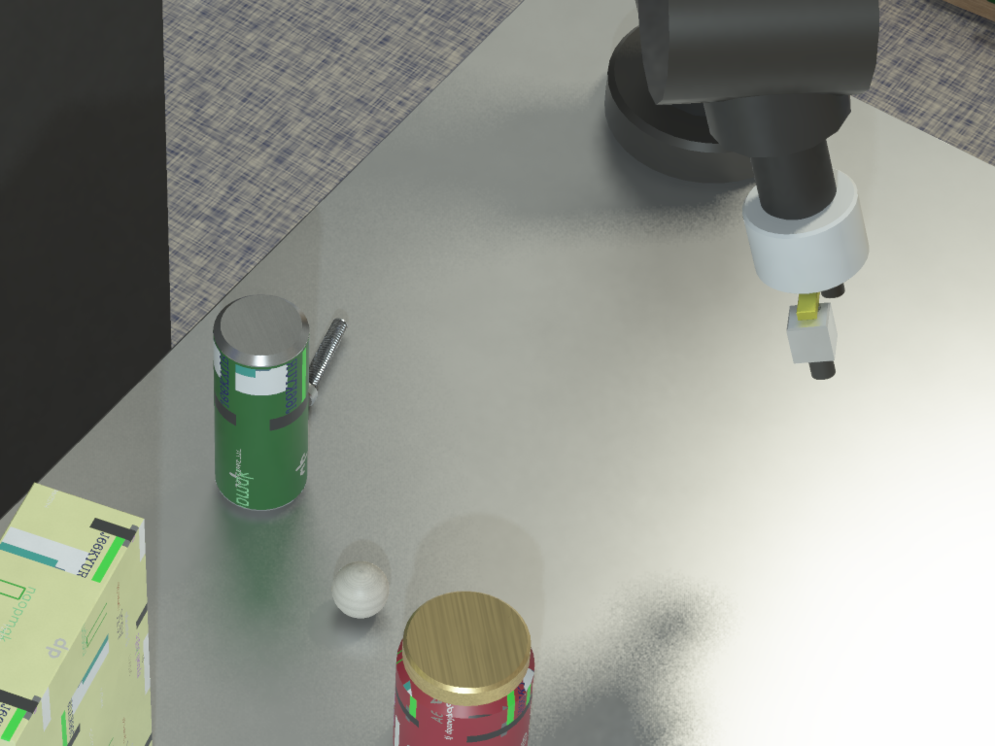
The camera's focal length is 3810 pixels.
### Tell me the distance between the jar at (463, 674) and the ball at (360, 589). Report lengths in m. Digits only.
0.14

### Between the ball at (360, 589) and the spot at pixel (186, 31), which is further from where the shot was taken?
spot at pixel (186, 31)

### Depth of the bolt at (325, 356) from the viewer? Report lengths in m. Digits only.
2.24

